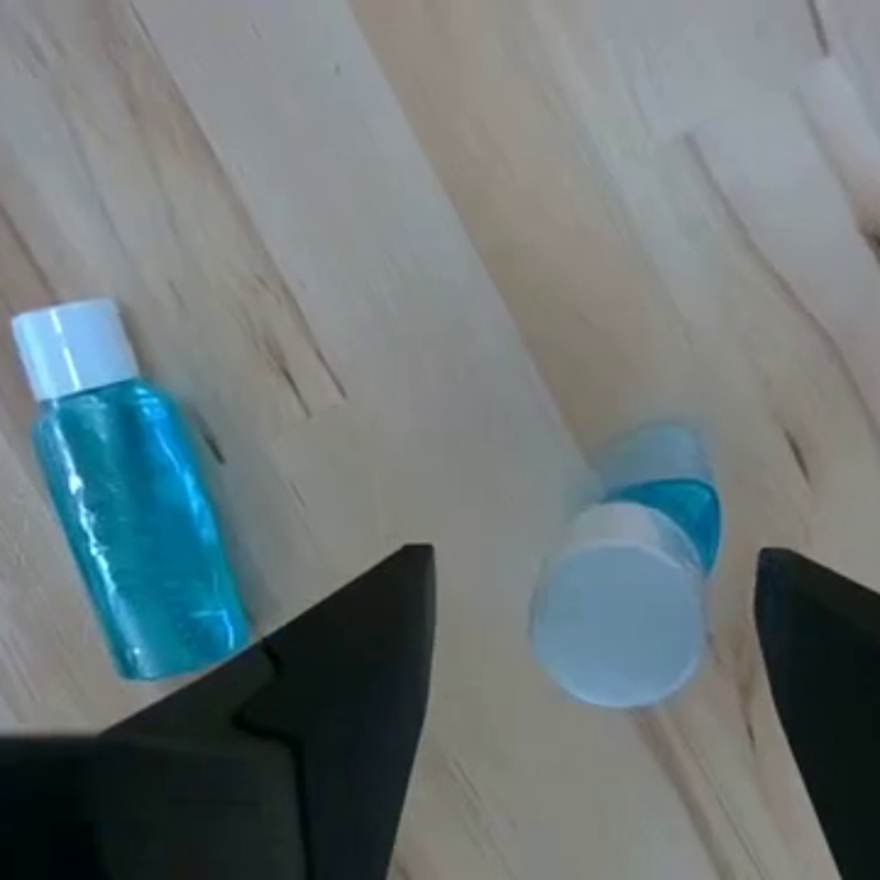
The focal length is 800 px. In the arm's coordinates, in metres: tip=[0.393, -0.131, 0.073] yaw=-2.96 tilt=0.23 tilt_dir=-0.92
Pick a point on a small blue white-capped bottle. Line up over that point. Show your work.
Small blue white-capped bottle: pixel (624, 595)
Where the gripper would land: (597, 578)
Offset right in the image ≈ 0.003 m
Offset up in the image ≈ 0.001 m
Image right, in the arm's axes = (cos(yaw), sin(yaw)) = (cos(-2.96), sin(-2.96)) = (-0.984, -0.181)
Image up, in the arm's axes = (-sin(yaw), cos(yaw)) = (0.181, -0.984)
Move = offset right × image right + offset up × image up = 0.003 × (-0.984, -0.181) + 0.001 × (0.181, -0.984) = (-0.003, -0.002) m
Target = tip + move = (0.393, -0.131) + (-0.003, -0.002) = (0.390, -0.133) m
Length of the move = √((-0.003)² + (-0.002)²) = 0.004 m
Lined up before the move (within 0.02 m)? 0.004 < 0.02, so yes
